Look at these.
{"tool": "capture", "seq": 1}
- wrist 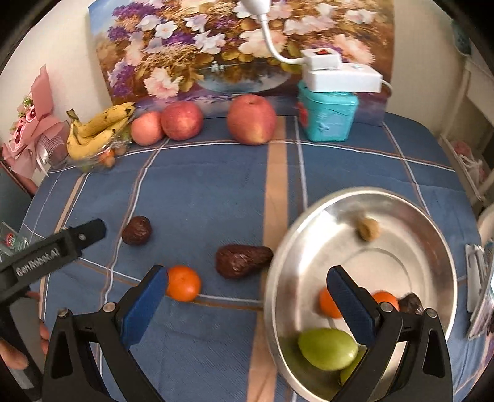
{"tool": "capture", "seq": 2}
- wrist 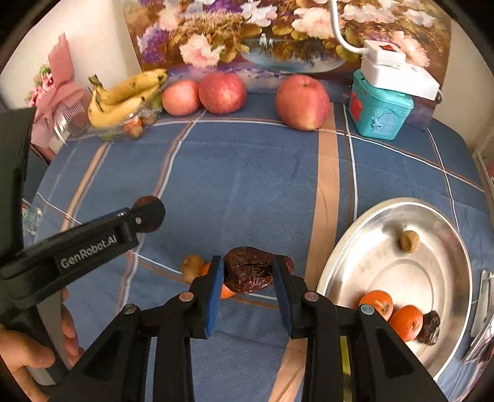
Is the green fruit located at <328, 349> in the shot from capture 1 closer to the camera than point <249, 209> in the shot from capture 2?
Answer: yes
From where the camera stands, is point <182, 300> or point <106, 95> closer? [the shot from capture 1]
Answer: point <182, 300>
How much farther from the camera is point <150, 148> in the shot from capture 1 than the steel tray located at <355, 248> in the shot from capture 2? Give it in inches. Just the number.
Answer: 6.1
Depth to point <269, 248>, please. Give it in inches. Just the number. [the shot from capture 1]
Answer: 7.5
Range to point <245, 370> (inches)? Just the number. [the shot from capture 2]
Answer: 5.4
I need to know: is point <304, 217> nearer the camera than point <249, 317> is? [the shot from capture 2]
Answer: no
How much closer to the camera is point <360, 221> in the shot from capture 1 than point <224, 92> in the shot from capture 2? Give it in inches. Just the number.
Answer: 2.1
